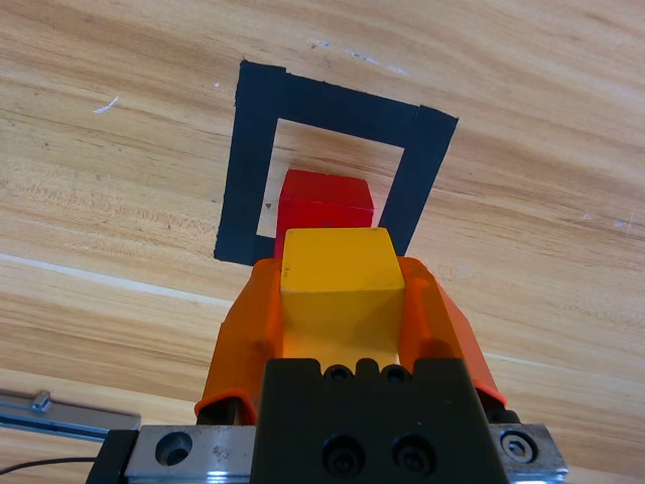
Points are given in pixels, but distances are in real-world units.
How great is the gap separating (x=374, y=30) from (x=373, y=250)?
0.322ft

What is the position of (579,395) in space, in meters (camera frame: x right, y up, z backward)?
(0.178, -0.100, -0.270)

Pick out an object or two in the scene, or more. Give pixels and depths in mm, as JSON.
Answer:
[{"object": "red cube", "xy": [325, 205], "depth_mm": 162}, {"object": "yellow cube", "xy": [335, 264], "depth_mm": 134}]

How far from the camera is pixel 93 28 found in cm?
16.8

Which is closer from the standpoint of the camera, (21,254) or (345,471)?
(345,471)

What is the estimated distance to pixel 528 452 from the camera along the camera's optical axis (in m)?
0.076

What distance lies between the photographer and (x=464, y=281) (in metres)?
0.227

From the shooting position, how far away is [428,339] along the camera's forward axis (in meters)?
0.102

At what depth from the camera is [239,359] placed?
0.313ft

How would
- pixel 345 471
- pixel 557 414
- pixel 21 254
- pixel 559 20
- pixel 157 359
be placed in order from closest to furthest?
pixel 345 471 → pixel 559 20 → pixel 21 254 → pixel 157 359 → pixel 557 414

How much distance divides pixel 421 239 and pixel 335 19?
114 mm

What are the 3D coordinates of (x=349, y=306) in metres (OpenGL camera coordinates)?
(0.009, -0.018, -0.127)

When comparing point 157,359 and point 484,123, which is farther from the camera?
point 157,359

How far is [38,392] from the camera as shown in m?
0.270

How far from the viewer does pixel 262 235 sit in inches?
8.42

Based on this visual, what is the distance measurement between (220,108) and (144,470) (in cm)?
15.4

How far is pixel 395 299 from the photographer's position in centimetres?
12.6

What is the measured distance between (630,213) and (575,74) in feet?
0.272
